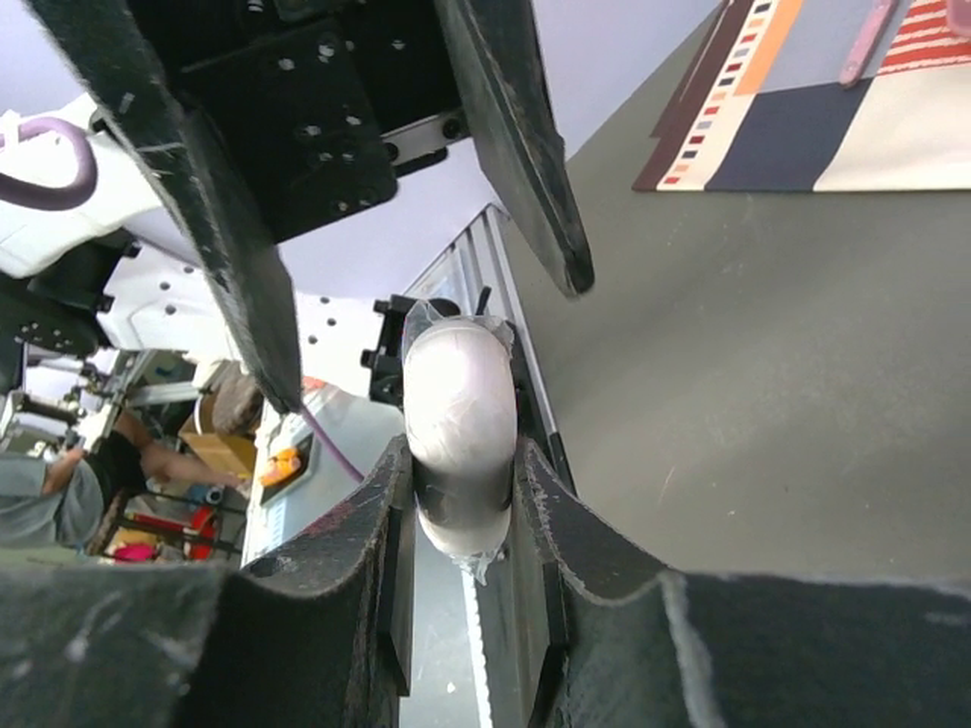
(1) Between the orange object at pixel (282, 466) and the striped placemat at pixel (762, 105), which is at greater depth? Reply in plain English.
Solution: I think the orange object.
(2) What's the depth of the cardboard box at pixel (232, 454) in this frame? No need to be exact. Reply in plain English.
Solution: Roughly 2487 mm from the viewpoint.
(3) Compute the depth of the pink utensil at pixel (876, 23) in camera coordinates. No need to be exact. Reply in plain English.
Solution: 404 mm from the camera.
